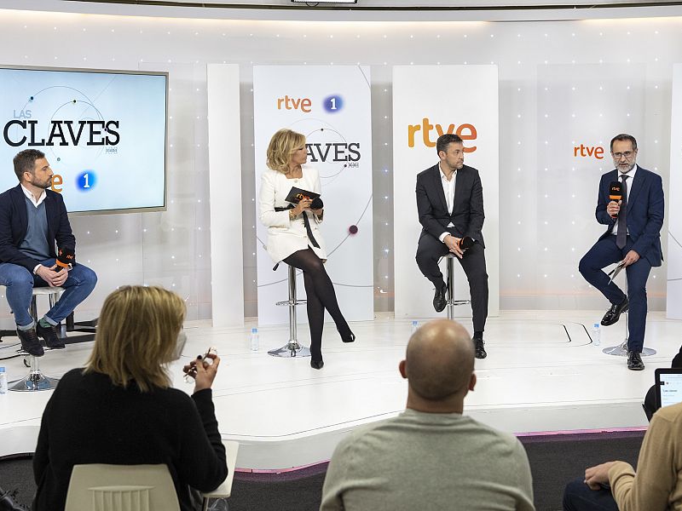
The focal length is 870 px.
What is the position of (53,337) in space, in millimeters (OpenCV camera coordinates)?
(-1708, 488, 5136)

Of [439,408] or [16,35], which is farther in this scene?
[16,35]

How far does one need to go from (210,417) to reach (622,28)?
6.05 m

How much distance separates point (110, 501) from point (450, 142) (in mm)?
4193

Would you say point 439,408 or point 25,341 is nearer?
point 439,408

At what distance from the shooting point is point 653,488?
213cm

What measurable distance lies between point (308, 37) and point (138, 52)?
1408mm

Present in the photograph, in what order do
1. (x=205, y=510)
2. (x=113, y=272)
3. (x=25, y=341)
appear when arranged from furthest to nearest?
(x=113, y=272) > (x=25, y=341) > (x=205, y=510)

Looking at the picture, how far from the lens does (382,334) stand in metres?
6.52

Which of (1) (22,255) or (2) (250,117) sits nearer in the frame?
(1) (22,255)

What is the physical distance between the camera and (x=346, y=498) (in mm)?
1857

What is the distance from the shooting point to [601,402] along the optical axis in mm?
4685

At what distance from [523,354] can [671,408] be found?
3.73m

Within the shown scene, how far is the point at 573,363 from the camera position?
556 centimetres

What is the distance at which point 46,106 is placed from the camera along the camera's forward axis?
600cm

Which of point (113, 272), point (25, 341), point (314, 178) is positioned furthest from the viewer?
point (113, 272)

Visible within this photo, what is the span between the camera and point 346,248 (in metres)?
6.90

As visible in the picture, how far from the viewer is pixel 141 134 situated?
639cm

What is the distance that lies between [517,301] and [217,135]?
296 cm

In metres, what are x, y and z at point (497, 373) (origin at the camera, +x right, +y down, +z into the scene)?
(0.95, 0.72, 5.32)

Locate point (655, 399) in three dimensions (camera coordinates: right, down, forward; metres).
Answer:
(1.02, 0.47, 2.85)

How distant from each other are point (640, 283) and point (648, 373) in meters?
0.62

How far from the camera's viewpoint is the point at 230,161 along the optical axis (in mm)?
6804
